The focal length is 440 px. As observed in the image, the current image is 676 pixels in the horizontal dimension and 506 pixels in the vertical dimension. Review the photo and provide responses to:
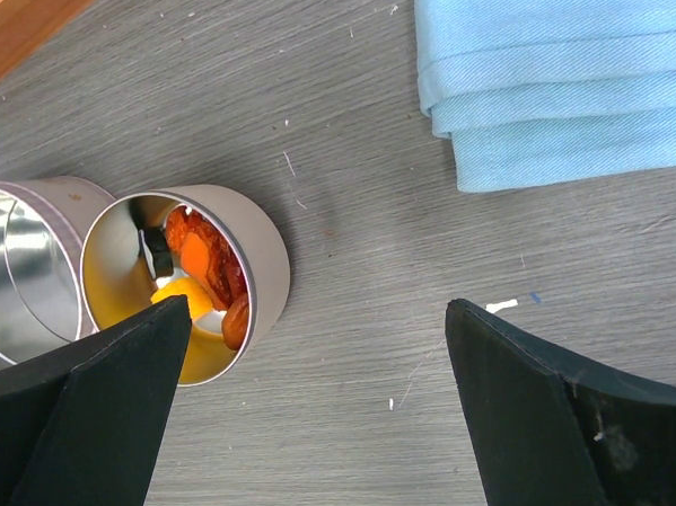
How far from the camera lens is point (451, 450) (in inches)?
11.36

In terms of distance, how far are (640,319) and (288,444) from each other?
239 mm

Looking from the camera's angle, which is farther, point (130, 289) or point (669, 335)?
point (130, 289)

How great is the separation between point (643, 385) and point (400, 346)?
0.208m

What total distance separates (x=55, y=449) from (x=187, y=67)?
0.261 meters

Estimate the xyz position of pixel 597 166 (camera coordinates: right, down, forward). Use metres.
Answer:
(0.118, -0.039, 0.204)

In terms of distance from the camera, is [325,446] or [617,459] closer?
[617,459]

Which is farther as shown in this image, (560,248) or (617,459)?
(560,248)

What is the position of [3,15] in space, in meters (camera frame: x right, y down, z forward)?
(-0.207, -0.148, 0.265)

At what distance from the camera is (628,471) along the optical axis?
0.063 m

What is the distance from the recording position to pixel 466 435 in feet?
0.930

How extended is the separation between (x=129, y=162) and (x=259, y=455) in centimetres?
23.7

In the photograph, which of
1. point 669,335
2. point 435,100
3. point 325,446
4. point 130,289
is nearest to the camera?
point 435,100

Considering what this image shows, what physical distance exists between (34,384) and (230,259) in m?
0.194

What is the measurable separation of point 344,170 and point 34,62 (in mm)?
245

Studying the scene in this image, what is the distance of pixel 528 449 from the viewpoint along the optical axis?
0.091 meters

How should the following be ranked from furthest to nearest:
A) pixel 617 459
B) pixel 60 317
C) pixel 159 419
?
1. pixel 60 317
2. pixel 159 419
3. pixel 617 459

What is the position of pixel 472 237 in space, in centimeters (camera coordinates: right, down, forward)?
(7.7, -0.9, 25.6)

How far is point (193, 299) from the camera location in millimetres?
281

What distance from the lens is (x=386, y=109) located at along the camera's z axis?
0.832 ft

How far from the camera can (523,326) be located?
0.259 meters

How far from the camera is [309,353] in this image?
0.301 m

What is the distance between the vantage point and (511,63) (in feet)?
0.627
